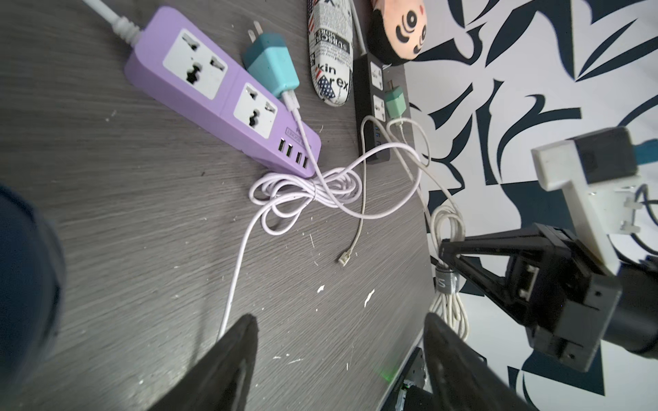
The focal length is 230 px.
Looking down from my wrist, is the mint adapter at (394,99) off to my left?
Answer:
no
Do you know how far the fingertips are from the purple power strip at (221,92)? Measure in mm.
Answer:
About 169 millimeters straight-line.
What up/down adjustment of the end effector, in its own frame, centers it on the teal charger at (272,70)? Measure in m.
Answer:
The up/down move of the end effector in its own frame that lines it up with the teal charger at (272,70) is 0.091 meters up.
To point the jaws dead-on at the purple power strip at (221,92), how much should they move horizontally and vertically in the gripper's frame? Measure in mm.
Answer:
To center the purple power strip at (221,92) on the tool axis, the gripper moves 85 millimeters left and 76 millimeters up.
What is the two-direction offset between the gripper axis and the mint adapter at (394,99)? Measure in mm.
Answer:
In gripper coordinates, pointing the fingers straight at the mint adapter at (394,99) calls for a shift of 110 millimeters right and 48 millimeters up.
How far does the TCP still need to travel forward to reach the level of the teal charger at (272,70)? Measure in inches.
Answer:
Around 6.5 inches to go.
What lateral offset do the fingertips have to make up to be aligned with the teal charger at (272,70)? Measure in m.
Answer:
Roughly 0.054 meters left for the teal charger at (272,70).
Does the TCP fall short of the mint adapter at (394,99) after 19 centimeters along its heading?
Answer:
yes
